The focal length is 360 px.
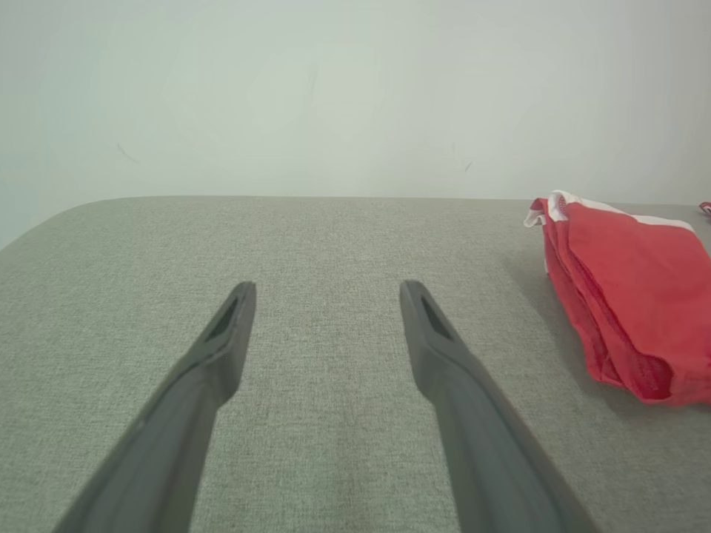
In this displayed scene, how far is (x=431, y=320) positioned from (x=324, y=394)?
0.435ft

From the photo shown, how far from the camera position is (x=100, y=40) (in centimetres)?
50.4

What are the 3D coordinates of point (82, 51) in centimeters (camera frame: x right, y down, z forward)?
(-41.8, -33.4, 50.7)

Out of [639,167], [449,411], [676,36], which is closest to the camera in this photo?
[449,411]

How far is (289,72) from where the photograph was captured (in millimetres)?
563

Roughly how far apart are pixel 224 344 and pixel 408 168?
62.1cm

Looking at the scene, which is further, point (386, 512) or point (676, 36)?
point (676, 36)

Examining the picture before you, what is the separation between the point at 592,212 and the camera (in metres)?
0.277

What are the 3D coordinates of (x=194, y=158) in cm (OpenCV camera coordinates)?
(-27.9, -18.9, 60.2)

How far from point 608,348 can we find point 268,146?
1.824 feet

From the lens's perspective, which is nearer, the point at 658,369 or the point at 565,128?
the point at 658,369

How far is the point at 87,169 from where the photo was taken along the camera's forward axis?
0.586 m

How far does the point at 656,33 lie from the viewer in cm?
59.1

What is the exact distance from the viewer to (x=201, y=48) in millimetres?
531

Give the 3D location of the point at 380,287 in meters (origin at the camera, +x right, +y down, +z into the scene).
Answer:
(0.020, 0.017, 0.291)

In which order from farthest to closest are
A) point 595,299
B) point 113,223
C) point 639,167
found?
point 639,167
point 113,223
point 595,299

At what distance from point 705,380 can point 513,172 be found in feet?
1.797

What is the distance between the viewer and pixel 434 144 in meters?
0.641

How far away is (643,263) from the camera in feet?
0.882

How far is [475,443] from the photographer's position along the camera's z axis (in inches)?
2.57

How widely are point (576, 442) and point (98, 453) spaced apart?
257mm

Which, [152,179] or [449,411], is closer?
[449,411]

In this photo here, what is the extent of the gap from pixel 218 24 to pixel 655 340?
2.085 feet
